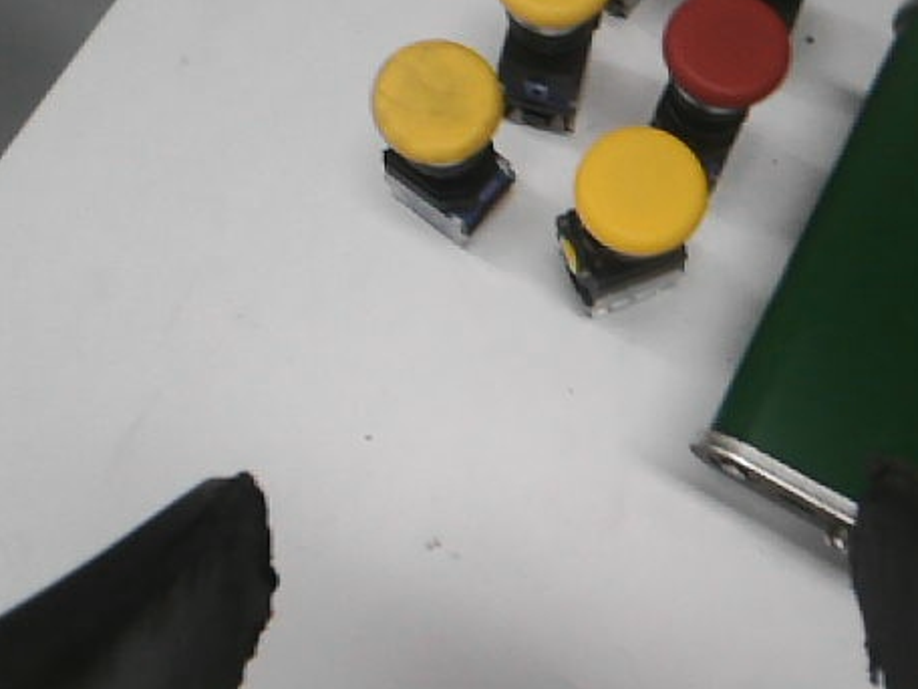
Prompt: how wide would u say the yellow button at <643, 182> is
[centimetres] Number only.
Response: 3.7

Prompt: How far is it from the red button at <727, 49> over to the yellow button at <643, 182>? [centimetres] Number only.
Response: 5.0

